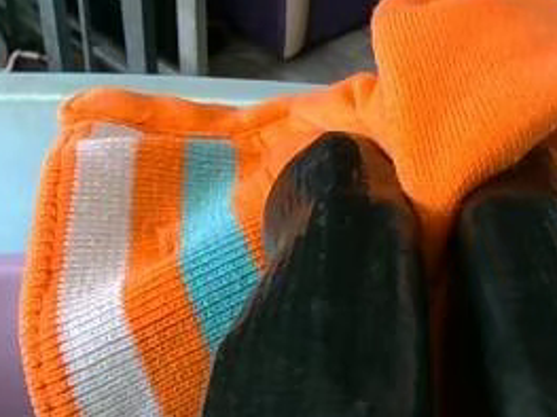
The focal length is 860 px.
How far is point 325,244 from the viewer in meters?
0.068

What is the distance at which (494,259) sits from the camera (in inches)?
2.68

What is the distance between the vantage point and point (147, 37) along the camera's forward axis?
1.227 meters

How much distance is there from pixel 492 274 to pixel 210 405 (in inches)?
0.92

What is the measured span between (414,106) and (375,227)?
0.069 ft

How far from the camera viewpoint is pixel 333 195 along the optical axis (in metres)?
0.074

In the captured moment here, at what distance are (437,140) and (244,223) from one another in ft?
0.112

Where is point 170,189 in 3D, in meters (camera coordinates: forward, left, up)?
(0.114, 0.014, 0.003)

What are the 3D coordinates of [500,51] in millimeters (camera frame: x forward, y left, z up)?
(89, -24, 17)

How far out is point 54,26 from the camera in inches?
52.21

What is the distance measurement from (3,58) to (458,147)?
144.2 cm

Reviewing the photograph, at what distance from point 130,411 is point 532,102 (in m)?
0.055

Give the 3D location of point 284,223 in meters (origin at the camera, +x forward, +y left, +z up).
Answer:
(0.081, -0.001, -0.001)

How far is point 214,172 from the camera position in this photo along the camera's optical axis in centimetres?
11.8

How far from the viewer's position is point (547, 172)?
0.081 metres

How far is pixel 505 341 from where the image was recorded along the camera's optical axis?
63 mm

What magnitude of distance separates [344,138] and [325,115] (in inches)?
1.01

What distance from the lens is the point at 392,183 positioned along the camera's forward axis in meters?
0.080
